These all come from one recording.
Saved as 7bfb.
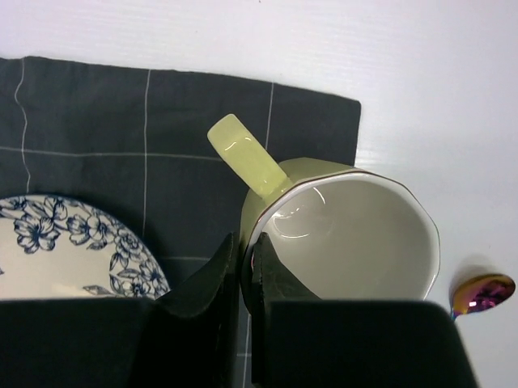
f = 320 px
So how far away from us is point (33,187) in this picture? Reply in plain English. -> Somewhere near 0.258 meters.
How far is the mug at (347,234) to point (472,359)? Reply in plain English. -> ~0.234 meters
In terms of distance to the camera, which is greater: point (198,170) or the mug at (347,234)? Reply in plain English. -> Point (198,170), I'd say.
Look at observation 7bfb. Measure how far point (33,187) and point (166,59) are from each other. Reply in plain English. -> It's about 0.152 meters.
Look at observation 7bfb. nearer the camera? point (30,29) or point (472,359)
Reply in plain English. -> Point (30,29), it seems.
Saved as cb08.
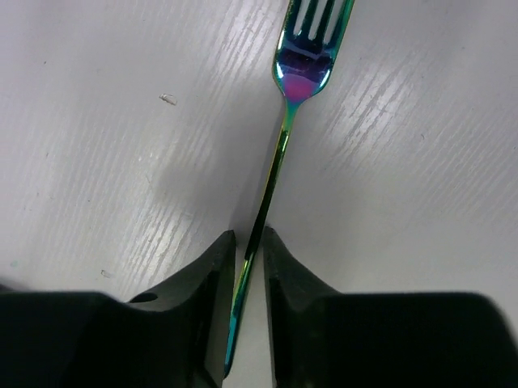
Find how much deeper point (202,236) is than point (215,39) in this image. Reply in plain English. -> The gap is 0.027 meters.
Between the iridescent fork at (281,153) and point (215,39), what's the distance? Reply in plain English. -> Just about 0.050 meters.
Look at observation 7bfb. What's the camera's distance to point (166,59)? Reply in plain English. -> Around 0.260 meters.
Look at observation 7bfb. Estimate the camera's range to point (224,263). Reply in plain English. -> Estimated at 0.103 meters.
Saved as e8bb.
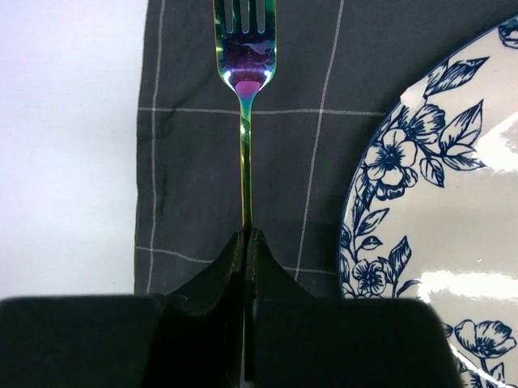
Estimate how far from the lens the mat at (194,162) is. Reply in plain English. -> The camera is 0.188 meters from the mat at (194,162).
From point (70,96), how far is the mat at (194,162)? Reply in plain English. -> They're about 0.103 meters apart.
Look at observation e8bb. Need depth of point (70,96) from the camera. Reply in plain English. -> Around 0.211 meters.
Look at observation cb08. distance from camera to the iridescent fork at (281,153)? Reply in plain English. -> Its depth is about 0.132 meters.
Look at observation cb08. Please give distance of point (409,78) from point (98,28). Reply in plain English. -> I get 0.121 meters.
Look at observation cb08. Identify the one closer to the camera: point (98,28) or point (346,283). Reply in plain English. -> It's point (98,28).
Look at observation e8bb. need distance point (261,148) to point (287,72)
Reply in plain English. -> It's about 0.042 meters.
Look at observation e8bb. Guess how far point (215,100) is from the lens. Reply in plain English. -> It's 0.177 meters away.
